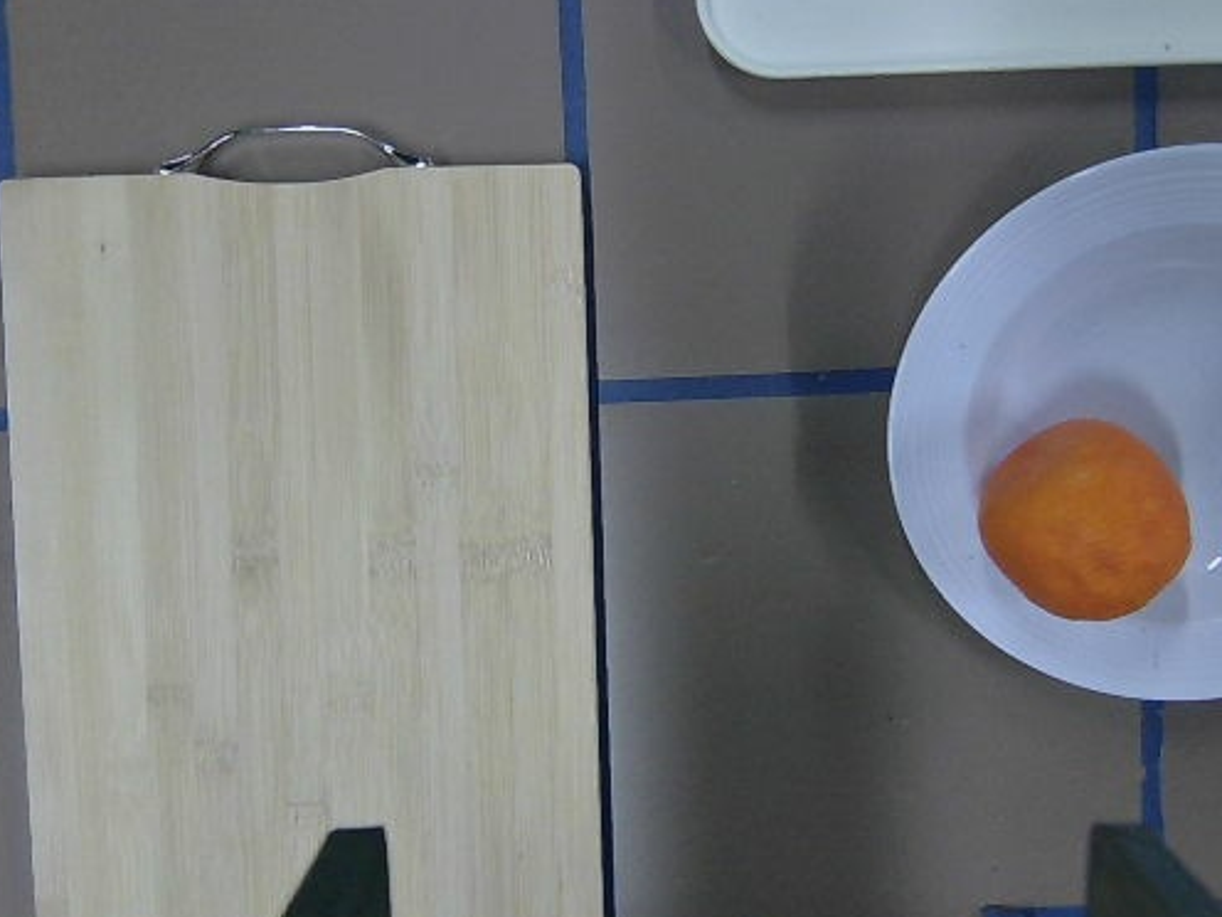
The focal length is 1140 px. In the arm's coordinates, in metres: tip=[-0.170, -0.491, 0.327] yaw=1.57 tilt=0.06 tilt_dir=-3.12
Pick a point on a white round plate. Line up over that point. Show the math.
White round plate: at (1215, 299)
Where the gripper would land: (671, 543)
Gap right in the picture ≈ 0.228 m
Gap up in the picture ≈ 0.102 m
Picture right, in the arm's axes = (cos(yaw), sin(yaw)) = (cos(1.57), sin(1.57)) = (0.001, 1.000)
Picture up, in the arm's axes = (-sin(yaw), cos(yaw)) = (-1.000, 0.001)
Move = gap right × picture right + gap up × picture up = 0.228 × (0.001, 1.000) + 0.102 × (-1.000, 0.001) = (-0.102, 0.228) m
Target = tip + move = (-0.170, -0.491) + (-0.102, 0.228) = (-0.272, -0.263) m
Distance to move = √((-0.102)² + 0.228²) = 0.250 m
Lined up before moving (within 0.02 m)? 0.250 ≥ 0.02, so no
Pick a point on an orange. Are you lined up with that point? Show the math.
Orange: at (1085, 521)
Where the gripper would land: (671, 543)
Gap right in the picture ≈ 0.158 m
Gap up in the picture ≈ 0.014 m
Picture right, in the arm's axes = (cos(yaw), sin(yaw)) = (cos(1.57), sin(1.57)) = (0.001, 1.000)
Picture up, in the arm's axes = (-sin(yaw), cos(yaw)) = (-1.000, 0.001)
Move = gap right × picture right + gap up × picture up = 0.158 × (0.001, 1.000) + 0.014 × (-1.000, 0.001) = (-0.014, 0.158) m
Target = tip + move = (-0.170, -0.491) + (-0.014, 0.158) = (-0.184, -0.333) m
Distance to move = √((-0.014)² + 0.158²) = 0.159 m
Lined up (within 0.02 m)? 0.159 ≥ 0.02, so no
